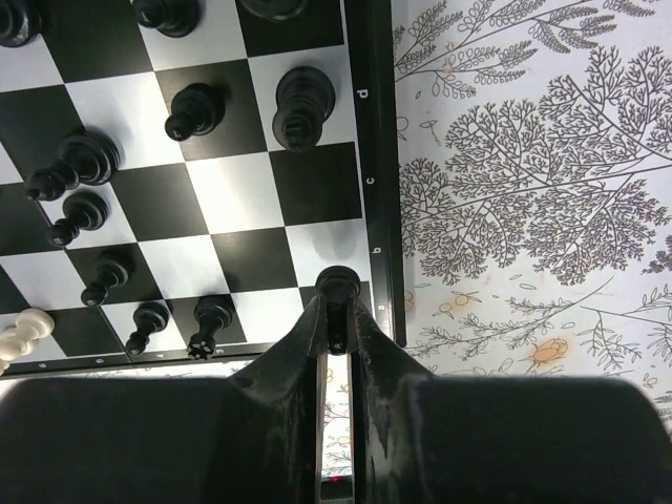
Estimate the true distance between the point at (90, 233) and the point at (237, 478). Approx. 15.5 cm.
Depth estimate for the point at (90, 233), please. Approx. 17.0 cm.
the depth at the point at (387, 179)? Approx. 15.7 cm.
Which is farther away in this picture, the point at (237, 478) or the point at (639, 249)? The point at (639, 249).
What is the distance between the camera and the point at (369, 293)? Approx. 18.7 cm.
